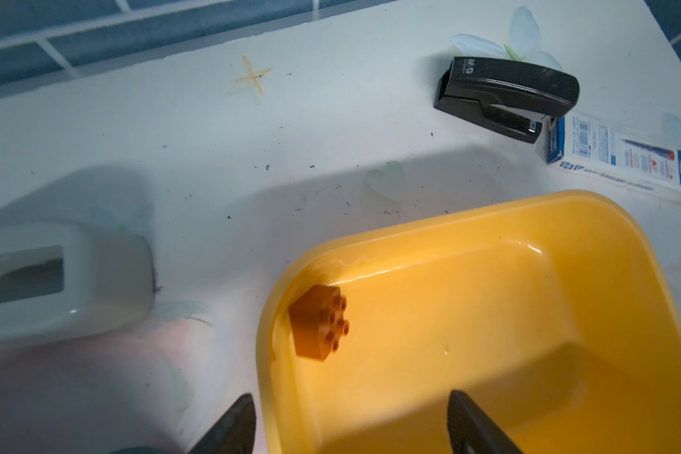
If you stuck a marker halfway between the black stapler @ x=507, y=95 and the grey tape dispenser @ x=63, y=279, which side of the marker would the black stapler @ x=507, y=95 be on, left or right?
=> Right.
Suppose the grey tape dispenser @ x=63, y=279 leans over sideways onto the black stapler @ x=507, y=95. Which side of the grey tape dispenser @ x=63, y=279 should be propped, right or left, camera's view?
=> Right.
